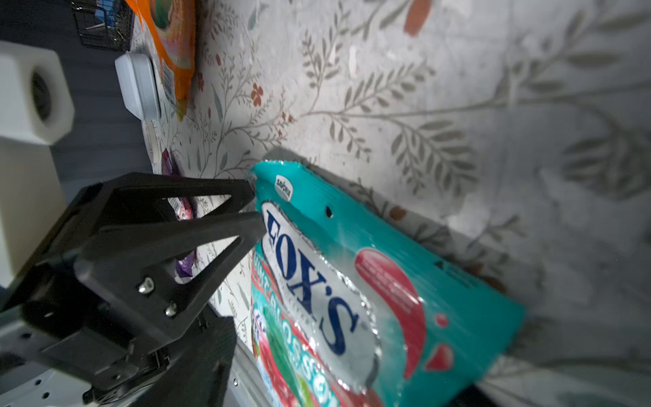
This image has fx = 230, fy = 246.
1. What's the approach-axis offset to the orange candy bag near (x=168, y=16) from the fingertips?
5.3in
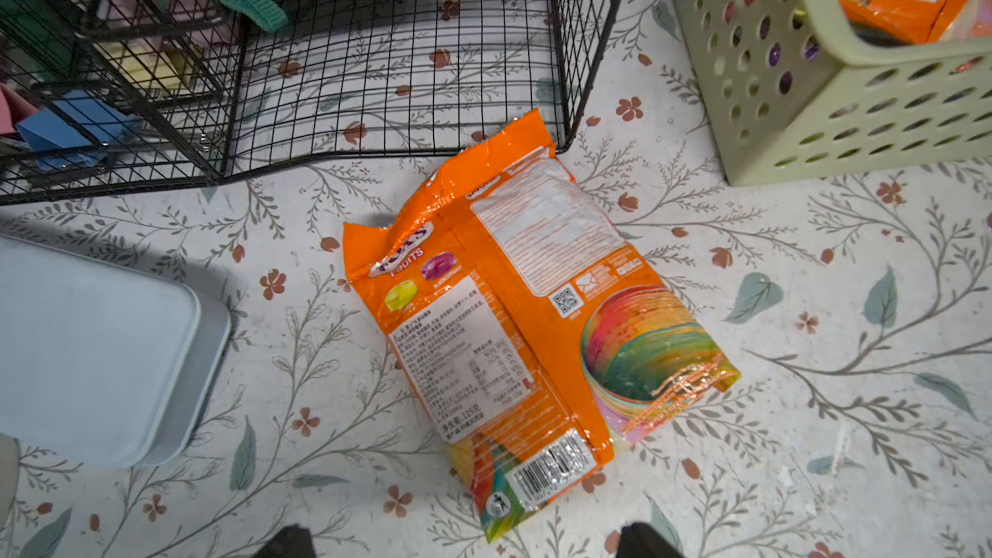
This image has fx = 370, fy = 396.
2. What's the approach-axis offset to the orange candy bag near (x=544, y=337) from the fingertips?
3.3in
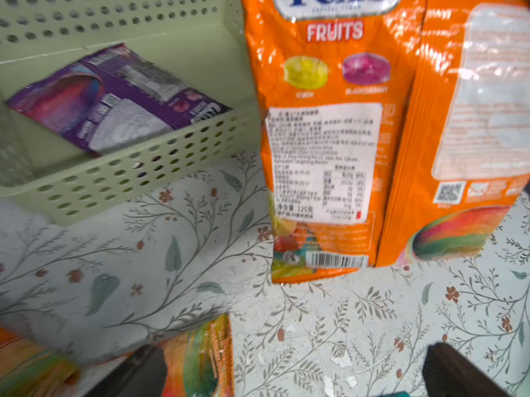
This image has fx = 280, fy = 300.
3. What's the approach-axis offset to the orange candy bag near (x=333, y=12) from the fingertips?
2.2in
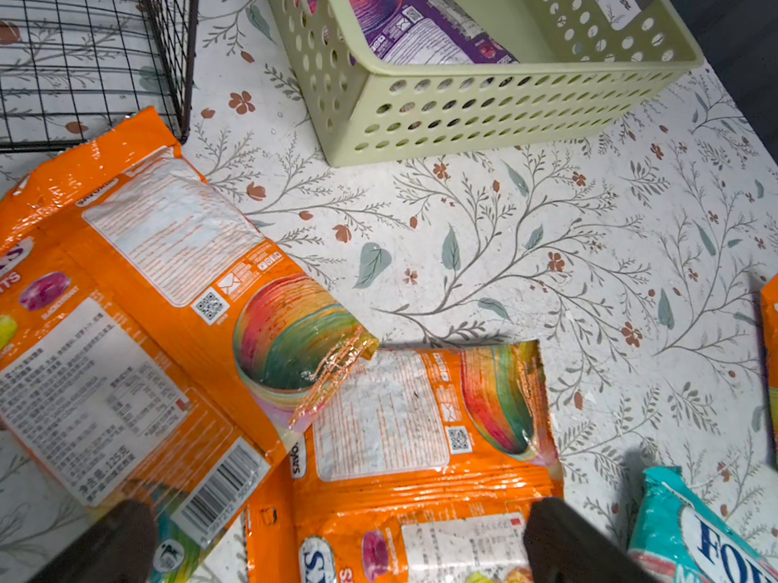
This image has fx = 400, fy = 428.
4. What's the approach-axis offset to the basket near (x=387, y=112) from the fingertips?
6.7in
